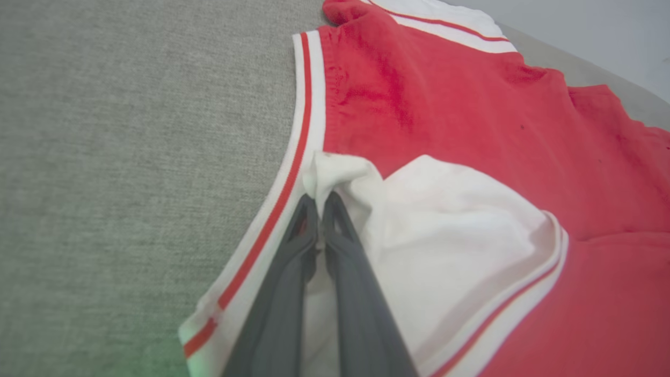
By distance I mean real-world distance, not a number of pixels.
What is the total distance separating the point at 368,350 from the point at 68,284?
95 millimetres

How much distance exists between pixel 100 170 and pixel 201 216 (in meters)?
0.041

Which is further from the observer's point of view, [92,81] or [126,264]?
[92,81]

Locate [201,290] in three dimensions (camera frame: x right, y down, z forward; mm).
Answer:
(-46, 35, 91)

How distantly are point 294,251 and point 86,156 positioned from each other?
0.092 metres

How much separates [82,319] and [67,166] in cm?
5.6

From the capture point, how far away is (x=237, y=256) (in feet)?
0.321

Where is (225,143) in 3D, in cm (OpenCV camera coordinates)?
(-4.8, -2.0, 11.6)

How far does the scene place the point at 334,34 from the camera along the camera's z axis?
154mm

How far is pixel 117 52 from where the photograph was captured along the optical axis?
12.1cm

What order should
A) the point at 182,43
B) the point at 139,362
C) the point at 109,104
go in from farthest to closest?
the point at 182,43 > the point at 109,104 > the point at 139,362

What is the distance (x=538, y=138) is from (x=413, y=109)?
0.103 metres

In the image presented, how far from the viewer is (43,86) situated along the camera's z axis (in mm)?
104

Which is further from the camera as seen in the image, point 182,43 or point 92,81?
point 182,43

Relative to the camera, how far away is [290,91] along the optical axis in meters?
0.140

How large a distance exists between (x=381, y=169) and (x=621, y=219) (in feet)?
0.578

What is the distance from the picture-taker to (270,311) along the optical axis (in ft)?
0.200

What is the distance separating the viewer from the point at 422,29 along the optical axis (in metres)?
0.187

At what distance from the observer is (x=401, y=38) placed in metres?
0.156

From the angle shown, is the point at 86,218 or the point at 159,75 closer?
the point at 86,218

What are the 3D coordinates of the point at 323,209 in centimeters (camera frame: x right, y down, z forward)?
(-0.4, 0.7, 9.4)

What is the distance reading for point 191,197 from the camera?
102mm

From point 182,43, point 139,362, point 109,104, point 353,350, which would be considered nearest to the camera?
point 353,350
